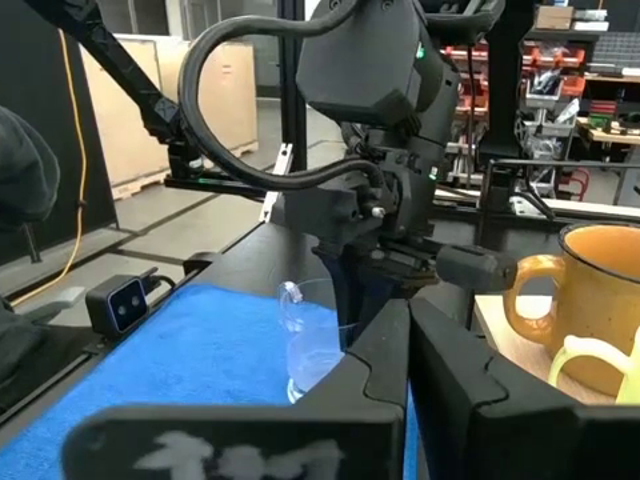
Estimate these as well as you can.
The point at (x=11, y=294) has a depth from the camera of 74 in.
The point at (x=334, y=71) and the point at (x=566, y=279) differ in depth, and the closer of them is the point at (x=334, y=71).
The distance from the camera to the point at (x=546, y=375) is 12 in.
The picture puts the point at (x=82, y=210) at a depth of 94 in.
The z-distance from the camera to the point at (x=523, y=340) is 13 in.
